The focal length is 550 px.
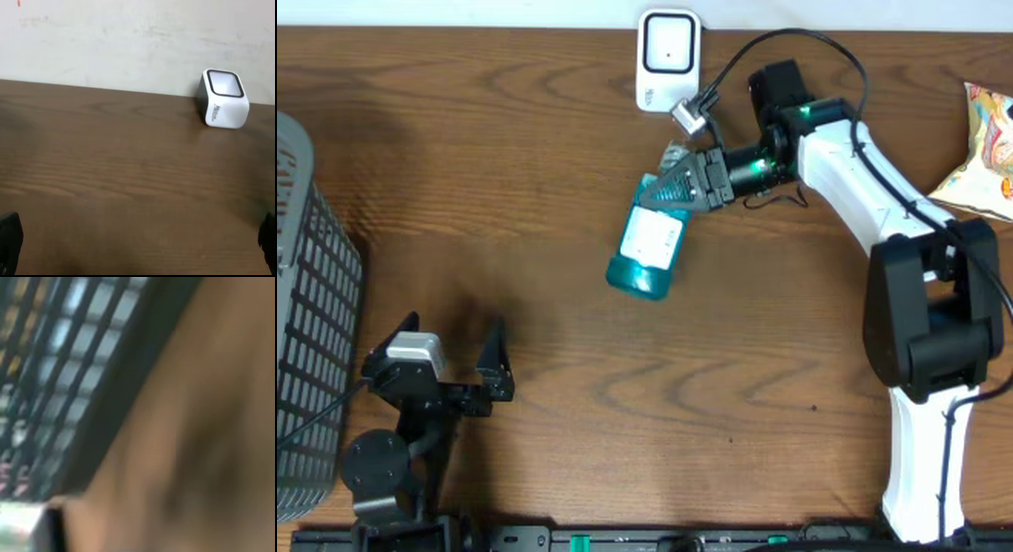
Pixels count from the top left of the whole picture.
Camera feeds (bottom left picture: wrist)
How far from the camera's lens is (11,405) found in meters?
0.481

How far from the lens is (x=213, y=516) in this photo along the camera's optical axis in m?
0.357

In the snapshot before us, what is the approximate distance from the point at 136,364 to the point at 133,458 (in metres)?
0.083

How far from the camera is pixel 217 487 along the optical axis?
1.187ft

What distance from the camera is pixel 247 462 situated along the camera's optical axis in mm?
340

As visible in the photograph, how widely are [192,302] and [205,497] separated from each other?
0.171 meters

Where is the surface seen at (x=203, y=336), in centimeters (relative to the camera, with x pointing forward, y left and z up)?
(43.0, -4.8, 5.8)

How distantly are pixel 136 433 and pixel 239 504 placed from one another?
6.81 inches

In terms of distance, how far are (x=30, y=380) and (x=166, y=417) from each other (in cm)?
12.2

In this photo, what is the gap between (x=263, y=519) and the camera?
1.030 ft

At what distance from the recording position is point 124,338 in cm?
47.2

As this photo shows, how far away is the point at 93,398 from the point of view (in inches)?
19.75

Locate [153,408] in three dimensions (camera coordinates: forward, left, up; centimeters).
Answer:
(47.7, -1.2, 0.4)

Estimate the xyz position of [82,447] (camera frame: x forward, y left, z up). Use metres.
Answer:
(0.536, 0.055, -0.033)

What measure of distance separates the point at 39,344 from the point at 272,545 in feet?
0.825

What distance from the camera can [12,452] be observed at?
1.695 ft

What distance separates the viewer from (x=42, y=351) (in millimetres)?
456
